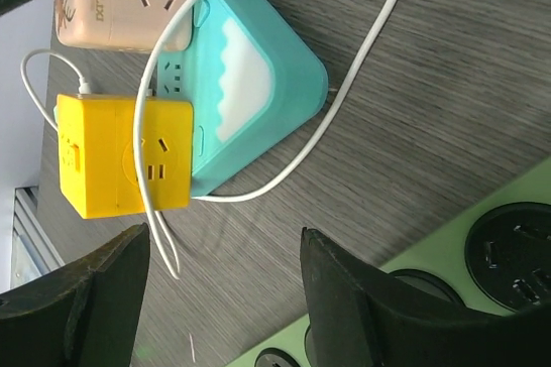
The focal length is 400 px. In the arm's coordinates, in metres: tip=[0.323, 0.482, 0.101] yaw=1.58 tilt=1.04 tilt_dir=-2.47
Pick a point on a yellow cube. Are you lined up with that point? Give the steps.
Yellow cube: pixel (99, 182)
Going straight down, the gripper lands at: (333, 210)
Error right in the image ≈ -0.075 m
Error up in the image ≈ 0.015 m
Image right, in the arm's axes = (cos(yaw), sin(yaw)) = (cos(1.58), sin(1.58)) = (-0.009, 1.000)
Image up, in the arm's axes = (-sin(yaw), cos(yaw)) = (-1.000, -0.009)
Move = error right × image right + error up × image up = -0.075 × (-0.009, 1.000) + 0.015 × (-1.000, -0.009) = (-0.014, -0.075) m
Target = tip + move = (0.323, 0.482) + (-0.014, -0.075) = (0.309, 0.407) m
Length of the move = √((-0.014)² + (-0.075)²) = 0.076 m
Lined up (within 0.02 m)? 0.076 ≥ 0.02, so no
